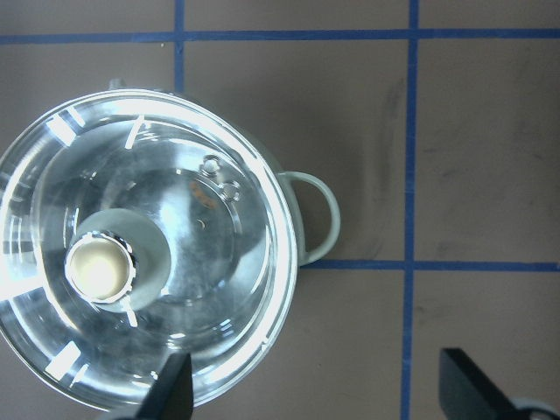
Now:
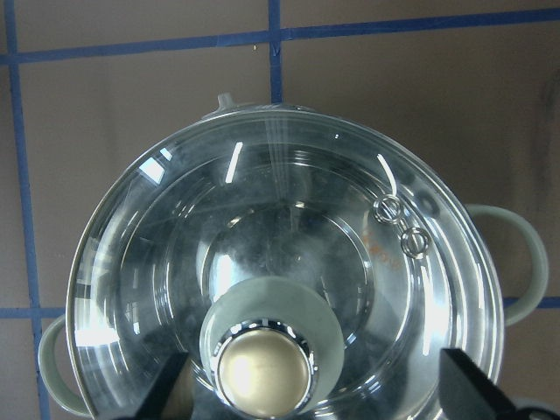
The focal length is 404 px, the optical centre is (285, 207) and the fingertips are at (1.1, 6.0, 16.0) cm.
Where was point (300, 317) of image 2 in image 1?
[138, 237]
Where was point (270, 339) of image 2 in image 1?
[110, 248]
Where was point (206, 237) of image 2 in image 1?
[107, 190]
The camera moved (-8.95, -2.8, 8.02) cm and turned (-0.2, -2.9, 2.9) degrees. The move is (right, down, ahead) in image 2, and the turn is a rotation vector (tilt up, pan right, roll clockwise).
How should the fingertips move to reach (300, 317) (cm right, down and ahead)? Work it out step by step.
In image 1: (138, 237)
Lens distortion: small
Corrected for the turn = (138, 237) rotated by (0.2, 2.9, -2.9) degrees = (162, 242)
Disparity in x = 162 - 300 = -138 px
Pixels from centre = 162 - 285 = -123 px
Depth = (focal length * move right - pixels from centre * move ahead) / disparity = (404 * (-8.95) - (-123) * 8.02) / (-138) = (-3615.8 - (-986.46)) / (-138) = -2629.34 / (-138) = 19.1 cm
Right of the camera = (x - centre x) * depth / focal length = (300 - 285) * 19.1 / 404 = 0.7 cm
Down from the camera = (y - centre y) * depth / focal length = (317 - 207) * 19.1 / 404 = 5.2 cm
Offset = (right, down, depth) - fingertips = (0.7, 5.2, 19.1) - (1.1, 6.0, 16.0) = (-0.4, -0.8, 3.1) cm
Is that point where the fingertips would close? no
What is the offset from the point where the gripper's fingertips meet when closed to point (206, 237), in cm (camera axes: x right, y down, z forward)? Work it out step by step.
In image 1: (107, 190)
Lens distortion: small
Corrected for the turn = (107, 190) rotated by (0.2, 2.9, -2.9) degrees = (130, 197)
Disparity in x = 130 - 206 = -76 px
Pixels from centre = 130 - 285 = -155 px
Depth = (focal length * move right - pixels from centre * move ahead) / disparity = (404 * (-8.95) - (-155) * 8.02) / (-76) = (-3615.8 - (-1243.1)) / (-76) = -2372.7 / (-76) = 31.2 cm
Right of the camera = (x - centre x) * depth / focal length = (206 - 285) * 31.2 / 404 = -6.1 cm
Down from the camera = (y - centre y) * depth / focal length = (237 - 207) * 31.2 / 404 = 2.3 cm
Offset = (right, down, depth) - fingertips = (-6.1, 2.3, 31.2) - (1.1, 6.0, 16.0) = (-7.2, -3.7, 15.2) cm
Is that point where the fingertips would close? no
